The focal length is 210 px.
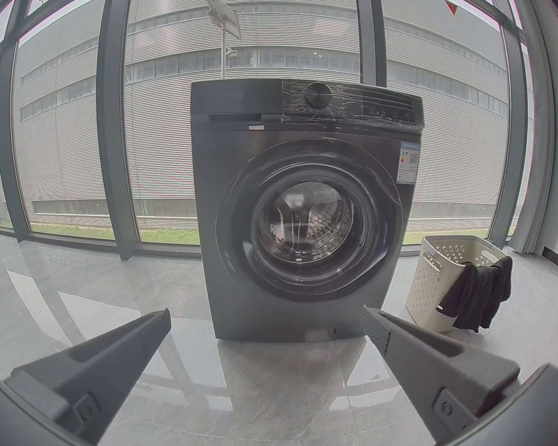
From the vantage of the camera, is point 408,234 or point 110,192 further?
point 408,234

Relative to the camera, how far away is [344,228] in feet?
1.870

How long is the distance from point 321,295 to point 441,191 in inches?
49.12

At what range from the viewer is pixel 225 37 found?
0.799 metres

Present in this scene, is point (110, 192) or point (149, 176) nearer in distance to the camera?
point (110, 192)

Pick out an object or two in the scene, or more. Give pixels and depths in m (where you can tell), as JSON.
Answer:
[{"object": "black garment", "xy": [478, 289]}, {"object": "cream laundry basket", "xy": [451, 265]}, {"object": "dark grey front-loading washing machine", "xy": [305, 207], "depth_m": 0.546}]

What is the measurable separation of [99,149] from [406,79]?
1.808m

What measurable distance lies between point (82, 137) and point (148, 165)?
587mm

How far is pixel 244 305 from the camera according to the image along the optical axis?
610 mm

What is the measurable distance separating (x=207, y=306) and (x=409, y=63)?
1701mm

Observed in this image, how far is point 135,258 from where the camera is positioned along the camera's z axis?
114.0 cm

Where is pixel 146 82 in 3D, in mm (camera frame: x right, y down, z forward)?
(-754, -804, 869)

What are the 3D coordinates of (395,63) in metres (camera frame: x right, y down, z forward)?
(0.688, -0.889, 0.886)

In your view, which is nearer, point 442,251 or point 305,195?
point 305,195

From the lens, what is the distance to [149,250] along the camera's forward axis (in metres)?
1.174

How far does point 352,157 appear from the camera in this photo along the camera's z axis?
43.8 centimetres

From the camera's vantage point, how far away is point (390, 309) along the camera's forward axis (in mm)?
862

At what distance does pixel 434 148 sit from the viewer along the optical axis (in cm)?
110.2
